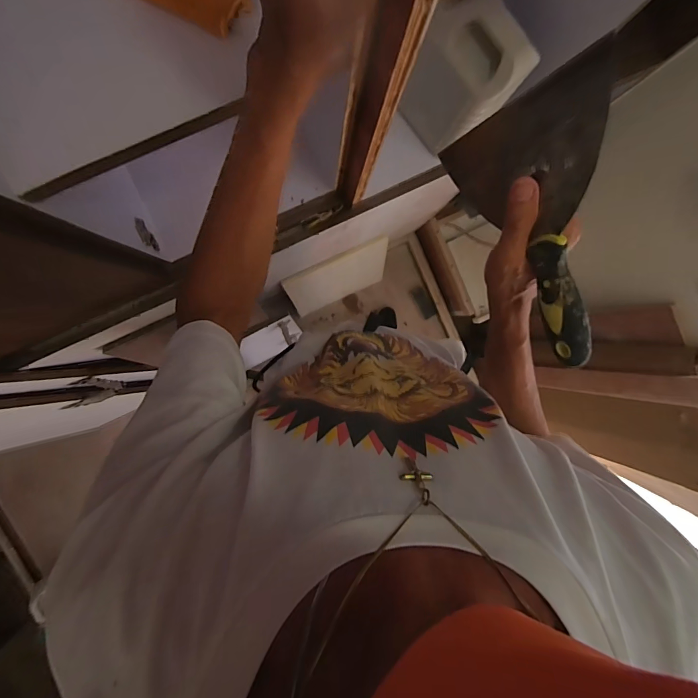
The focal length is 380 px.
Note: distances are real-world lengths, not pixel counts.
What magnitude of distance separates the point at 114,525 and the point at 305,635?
112mm

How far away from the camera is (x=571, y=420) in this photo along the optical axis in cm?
129.7

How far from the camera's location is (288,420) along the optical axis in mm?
273

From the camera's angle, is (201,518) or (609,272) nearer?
(201,518)

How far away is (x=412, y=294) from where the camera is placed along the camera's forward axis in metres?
1.423

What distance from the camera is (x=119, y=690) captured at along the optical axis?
0.165 m

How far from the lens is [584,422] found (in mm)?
1257

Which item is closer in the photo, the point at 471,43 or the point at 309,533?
the point at 309,533

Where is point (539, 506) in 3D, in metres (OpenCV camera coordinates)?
(0.105, 0.087, 0.208)

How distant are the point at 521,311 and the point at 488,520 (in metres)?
0.220

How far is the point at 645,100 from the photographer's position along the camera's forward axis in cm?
79.9

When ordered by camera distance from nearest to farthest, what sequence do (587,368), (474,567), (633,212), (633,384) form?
(474,567), (633,212), (633,384), (587,368)

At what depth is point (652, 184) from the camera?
0.883 m

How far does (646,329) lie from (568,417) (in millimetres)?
402

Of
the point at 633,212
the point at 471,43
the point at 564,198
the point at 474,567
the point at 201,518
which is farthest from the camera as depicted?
the point at 633,212

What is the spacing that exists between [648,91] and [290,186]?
0.784m

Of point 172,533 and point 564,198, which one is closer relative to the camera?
point 172,533

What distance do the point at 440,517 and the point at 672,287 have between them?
1.081 m

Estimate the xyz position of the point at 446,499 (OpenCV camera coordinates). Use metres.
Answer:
(0.054, 0.083, 0.208)

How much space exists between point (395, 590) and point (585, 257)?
1223 millimetres

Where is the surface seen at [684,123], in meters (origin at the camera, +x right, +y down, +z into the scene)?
(0.688, -0.462, 0.772)

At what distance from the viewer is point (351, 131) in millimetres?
480

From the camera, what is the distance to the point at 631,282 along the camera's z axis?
1025 mm
